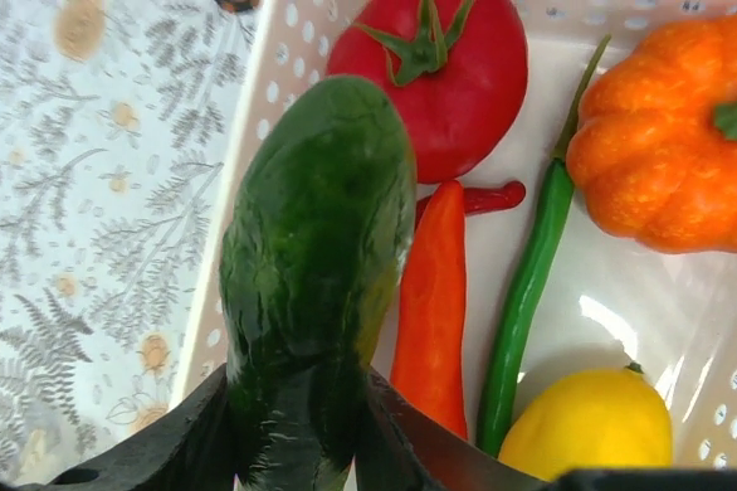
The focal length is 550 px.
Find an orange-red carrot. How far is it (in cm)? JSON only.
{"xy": [428, 358], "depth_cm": 22.4}
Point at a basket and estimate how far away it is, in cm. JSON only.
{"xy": [713, 315], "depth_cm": 22.0}
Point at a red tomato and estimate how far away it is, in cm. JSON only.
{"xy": [458, 97], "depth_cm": 19.6}
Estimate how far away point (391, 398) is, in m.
0.112
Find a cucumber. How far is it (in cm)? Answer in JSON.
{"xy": [317, 238], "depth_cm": 7.4}
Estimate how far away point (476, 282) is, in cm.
25.6
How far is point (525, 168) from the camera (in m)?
0.244
